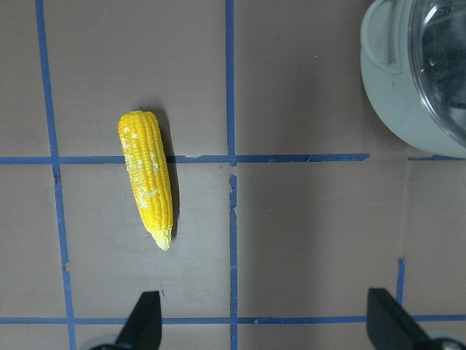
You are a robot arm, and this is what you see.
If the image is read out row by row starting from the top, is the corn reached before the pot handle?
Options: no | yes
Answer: no
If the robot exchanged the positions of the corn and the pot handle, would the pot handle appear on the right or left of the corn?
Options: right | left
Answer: left
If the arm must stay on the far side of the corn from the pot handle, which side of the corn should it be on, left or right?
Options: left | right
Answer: left
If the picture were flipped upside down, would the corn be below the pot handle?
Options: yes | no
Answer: no
